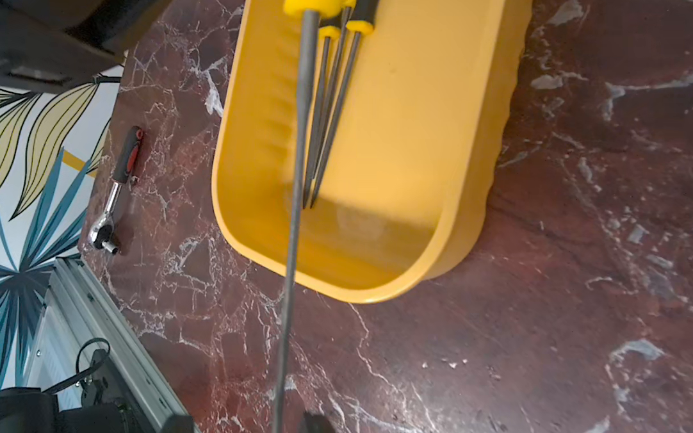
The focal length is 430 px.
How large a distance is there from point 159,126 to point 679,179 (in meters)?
0.424

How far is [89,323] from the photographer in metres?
0.499

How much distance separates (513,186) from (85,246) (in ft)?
1.746

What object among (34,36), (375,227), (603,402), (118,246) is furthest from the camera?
(118,246)

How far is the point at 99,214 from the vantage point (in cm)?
51.8

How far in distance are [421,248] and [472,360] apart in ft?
0.189

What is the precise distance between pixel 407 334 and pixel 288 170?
0.133m

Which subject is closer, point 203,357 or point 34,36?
point 34,36

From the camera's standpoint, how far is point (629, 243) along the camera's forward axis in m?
0.216

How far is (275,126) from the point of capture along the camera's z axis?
309 millimetres

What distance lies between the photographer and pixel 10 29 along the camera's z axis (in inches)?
2.43

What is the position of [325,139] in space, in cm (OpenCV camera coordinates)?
(-1.7, -5.1, 30.8)

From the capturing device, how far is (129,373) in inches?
16.90

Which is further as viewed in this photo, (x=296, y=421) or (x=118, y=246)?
(x=118, y=246)

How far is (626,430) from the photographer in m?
0.212

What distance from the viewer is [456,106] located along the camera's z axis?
0.257 meters

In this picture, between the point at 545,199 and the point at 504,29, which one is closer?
the point at 504,29

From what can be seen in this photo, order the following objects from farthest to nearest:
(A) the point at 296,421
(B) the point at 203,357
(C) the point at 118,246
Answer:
1. (C) the point at 118,246
2. (B) the point at 203,357
3. (A) the point at 296,421

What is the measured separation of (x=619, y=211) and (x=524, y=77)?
0.074 metres

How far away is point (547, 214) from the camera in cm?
23.4

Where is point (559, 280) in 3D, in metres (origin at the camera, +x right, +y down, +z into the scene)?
(0.093, 0.026, 0.229)

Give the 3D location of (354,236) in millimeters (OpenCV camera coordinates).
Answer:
(2, 11, 285)

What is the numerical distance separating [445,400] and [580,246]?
0.320 ft
